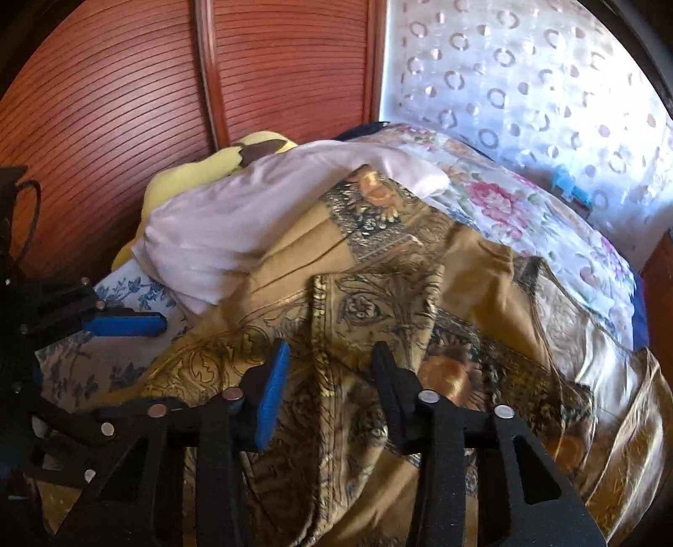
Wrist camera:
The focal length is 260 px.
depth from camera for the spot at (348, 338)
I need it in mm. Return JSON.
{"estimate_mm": 126}
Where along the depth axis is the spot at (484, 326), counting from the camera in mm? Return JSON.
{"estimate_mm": 136}
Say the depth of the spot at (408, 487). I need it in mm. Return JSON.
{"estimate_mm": 86}
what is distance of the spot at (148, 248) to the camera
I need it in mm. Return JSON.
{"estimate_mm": 163}
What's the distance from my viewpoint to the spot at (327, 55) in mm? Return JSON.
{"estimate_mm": 649}
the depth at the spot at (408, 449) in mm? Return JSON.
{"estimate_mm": 58}
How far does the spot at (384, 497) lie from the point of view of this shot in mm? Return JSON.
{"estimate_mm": 84}
